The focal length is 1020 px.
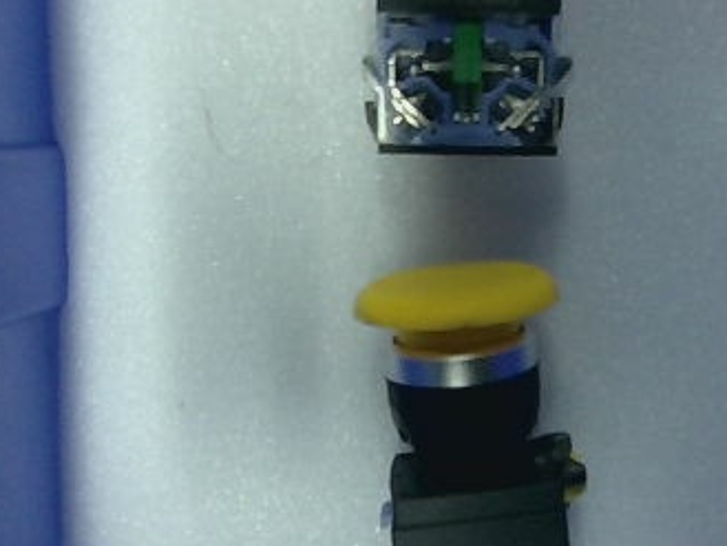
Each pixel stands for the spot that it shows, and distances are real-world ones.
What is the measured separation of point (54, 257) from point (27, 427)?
3.4cm

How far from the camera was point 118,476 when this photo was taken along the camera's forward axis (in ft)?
0.73

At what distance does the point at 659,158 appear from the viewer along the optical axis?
0.21 meters

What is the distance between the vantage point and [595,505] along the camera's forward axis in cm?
21.8

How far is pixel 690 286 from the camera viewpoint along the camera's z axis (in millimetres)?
211

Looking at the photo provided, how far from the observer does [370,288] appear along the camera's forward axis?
0.21m

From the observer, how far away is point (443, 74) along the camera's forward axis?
18.1cm

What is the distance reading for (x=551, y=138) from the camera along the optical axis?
0.18m

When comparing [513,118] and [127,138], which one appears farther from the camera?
[127,138]

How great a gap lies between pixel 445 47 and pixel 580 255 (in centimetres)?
5.8

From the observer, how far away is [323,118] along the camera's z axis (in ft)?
0.70

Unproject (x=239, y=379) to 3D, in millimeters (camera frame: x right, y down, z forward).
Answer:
(-26, 22, 219)

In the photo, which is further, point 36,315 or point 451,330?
point 36,315

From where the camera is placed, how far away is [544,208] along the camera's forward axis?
0.21 metres

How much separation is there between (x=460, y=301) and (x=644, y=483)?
64 mm

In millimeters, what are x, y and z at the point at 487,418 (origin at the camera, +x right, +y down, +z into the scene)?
(23, 27, 188)

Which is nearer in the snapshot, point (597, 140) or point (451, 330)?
point (451, 330)

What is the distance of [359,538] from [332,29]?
10.8 centimetres

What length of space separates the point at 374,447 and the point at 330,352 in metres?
0.02

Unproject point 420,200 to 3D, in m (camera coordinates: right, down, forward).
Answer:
(0.012, -0.015, 0.213)

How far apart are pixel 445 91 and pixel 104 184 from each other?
77 millimetres
